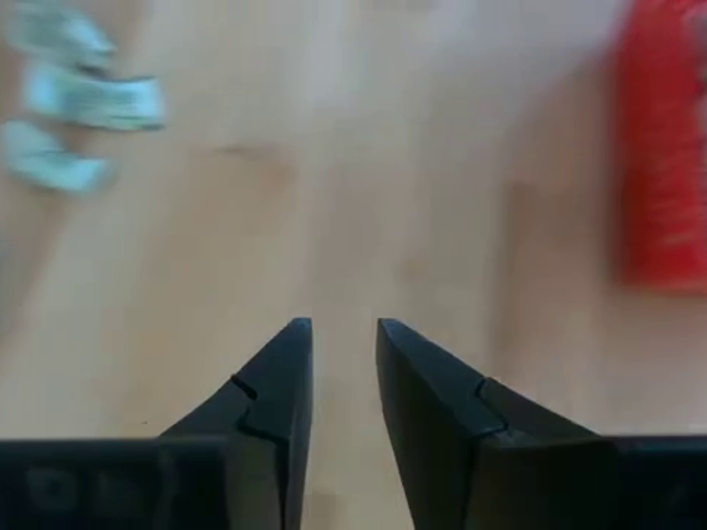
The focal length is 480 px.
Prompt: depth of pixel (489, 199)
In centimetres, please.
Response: Approx. 20.4 cm

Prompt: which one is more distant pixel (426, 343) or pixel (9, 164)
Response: Pixel (9, 164)

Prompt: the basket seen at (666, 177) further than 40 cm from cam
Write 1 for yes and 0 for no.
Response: 0

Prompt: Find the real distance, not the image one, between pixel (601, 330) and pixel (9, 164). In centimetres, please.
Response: Approx. 24.1 cm

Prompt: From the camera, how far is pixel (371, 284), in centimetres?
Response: Approx. 18.9 cm

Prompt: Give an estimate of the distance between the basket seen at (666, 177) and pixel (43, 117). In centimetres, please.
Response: Approx. 24.4 cm

